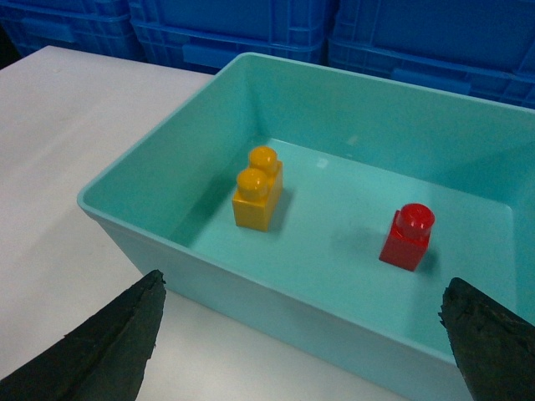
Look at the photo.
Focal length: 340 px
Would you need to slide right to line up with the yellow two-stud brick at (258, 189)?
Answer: No.
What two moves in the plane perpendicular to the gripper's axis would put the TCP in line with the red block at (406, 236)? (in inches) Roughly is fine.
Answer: right by 4; down by 3
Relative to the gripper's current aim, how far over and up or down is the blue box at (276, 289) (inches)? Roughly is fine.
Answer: left by 0; down by 2
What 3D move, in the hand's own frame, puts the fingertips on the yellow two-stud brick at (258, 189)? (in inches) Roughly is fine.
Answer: left by 1; down by 2; forward by 7
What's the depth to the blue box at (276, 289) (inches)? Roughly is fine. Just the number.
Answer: 6
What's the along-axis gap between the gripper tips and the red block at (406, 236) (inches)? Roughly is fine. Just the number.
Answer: 6
